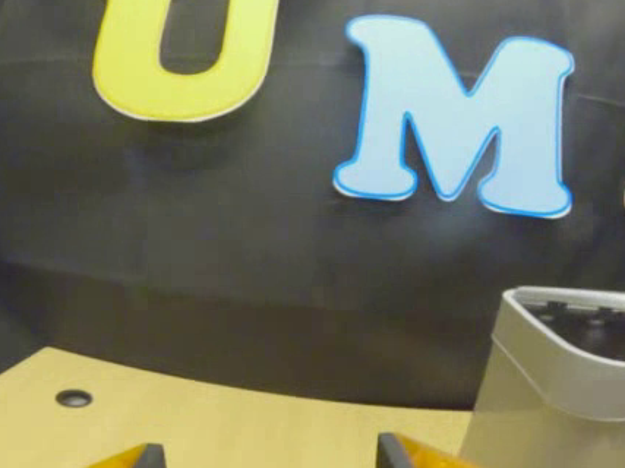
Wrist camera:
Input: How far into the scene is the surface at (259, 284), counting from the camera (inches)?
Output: 30.5 in, roughly.
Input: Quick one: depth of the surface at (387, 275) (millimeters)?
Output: It's roughly 779 mm from the lens.
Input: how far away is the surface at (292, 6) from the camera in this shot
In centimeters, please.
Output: I'd estimate 72.3 cm.
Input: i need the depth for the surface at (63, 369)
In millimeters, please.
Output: 737 mm from the camera.
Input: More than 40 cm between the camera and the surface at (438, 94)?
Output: Yes.
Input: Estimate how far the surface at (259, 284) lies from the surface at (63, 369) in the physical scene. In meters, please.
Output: About 0.411 m.
